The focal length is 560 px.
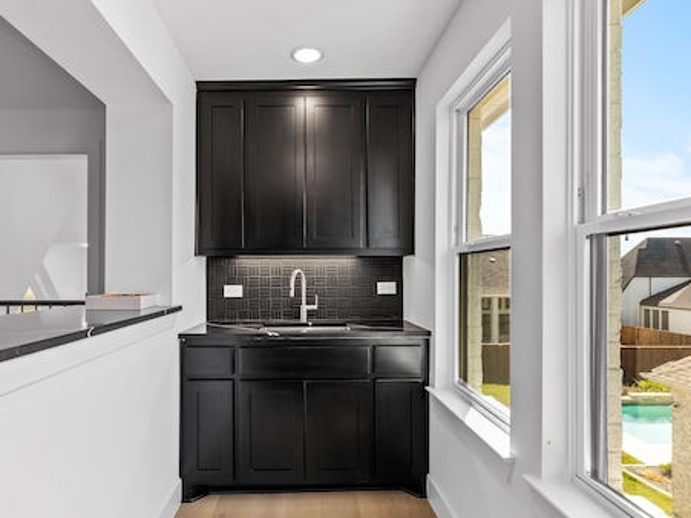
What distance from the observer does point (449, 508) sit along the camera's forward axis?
2.79 meters

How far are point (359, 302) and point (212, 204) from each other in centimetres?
124

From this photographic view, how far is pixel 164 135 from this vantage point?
2.93 m

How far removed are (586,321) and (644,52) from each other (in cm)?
74

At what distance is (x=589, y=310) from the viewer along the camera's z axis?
1.70m

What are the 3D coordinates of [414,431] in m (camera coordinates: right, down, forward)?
(0.40, 1.01, 3.28)

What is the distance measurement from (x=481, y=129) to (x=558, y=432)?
1.61 metres

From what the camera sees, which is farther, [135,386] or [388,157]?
[388,157]

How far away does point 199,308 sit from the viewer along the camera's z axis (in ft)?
11.9

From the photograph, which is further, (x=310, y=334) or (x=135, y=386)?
(x=310, y=334)

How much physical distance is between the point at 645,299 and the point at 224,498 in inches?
102

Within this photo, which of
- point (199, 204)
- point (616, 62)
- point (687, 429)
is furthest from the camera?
point (199, 204)

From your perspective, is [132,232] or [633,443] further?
[132,232]

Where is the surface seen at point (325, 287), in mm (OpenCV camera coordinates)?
(-147, 203, 3947)

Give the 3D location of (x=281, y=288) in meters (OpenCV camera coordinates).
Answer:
(-0.46, 0.21, 3.92)

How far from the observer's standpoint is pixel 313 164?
3607 millimetres

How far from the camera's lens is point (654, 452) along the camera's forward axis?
54.5 inches

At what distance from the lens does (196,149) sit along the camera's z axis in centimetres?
353

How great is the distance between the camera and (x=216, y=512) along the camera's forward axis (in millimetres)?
2980

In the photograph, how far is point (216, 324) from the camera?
370 centimetres

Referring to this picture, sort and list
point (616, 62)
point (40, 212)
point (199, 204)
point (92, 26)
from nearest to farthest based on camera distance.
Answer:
point (616, 62) < point (92, 26) < point (199, 204) < point (40, 212)

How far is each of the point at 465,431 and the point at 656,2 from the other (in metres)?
1.78

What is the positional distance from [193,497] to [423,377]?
150 centimetres
